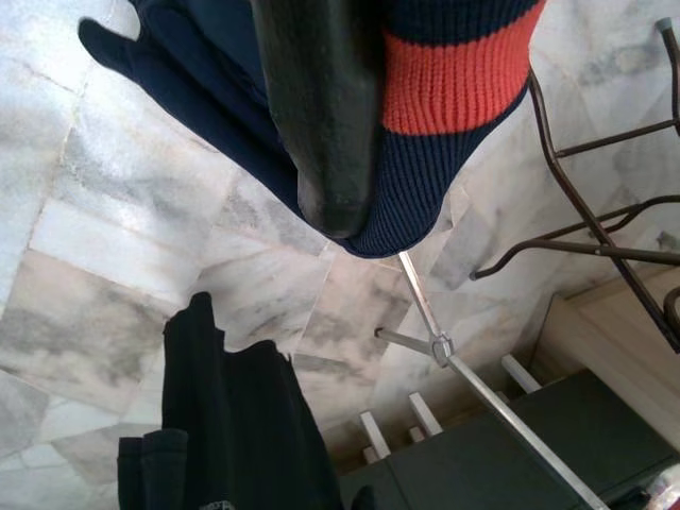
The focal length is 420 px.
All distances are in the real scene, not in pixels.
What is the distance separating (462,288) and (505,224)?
0.212m

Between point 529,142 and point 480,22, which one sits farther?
point 529,142

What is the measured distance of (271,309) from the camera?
1.005 meters

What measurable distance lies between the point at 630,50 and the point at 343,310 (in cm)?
91.5

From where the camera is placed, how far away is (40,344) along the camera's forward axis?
0.846 m

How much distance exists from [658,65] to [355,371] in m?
1.108

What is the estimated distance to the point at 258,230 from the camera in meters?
0.882

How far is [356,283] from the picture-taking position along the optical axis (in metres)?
1.054

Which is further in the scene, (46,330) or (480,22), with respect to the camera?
(46,330)

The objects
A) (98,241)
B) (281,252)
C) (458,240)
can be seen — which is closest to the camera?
(98,241)

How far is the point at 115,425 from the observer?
3.414 ft

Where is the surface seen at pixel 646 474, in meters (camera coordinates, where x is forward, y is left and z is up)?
(1.027, -0.750, -0.532)

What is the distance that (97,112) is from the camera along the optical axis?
2.205 feet

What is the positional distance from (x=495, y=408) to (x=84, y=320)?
0.824 meters

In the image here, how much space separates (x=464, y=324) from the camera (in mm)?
1296

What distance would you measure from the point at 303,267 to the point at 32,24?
24.41 inches

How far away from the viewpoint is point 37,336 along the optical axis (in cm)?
83.3

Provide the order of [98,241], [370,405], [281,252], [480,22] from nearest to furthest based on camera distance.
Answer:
[480,22] → [98,241] → [281,252] → [370,405]

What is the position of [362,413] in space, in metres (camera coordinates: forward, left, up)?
(1.347, -0.071, -0.497)

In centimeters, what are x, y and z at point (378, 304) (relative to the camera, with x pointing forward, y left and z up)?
(112.1, -10.1, -12.2)

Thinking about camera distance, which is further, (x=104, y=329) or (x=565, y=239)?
(x=565, y=239)

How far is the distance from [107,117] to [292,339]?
2.110 ft

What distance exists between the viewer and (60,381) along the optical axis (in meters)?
0.908
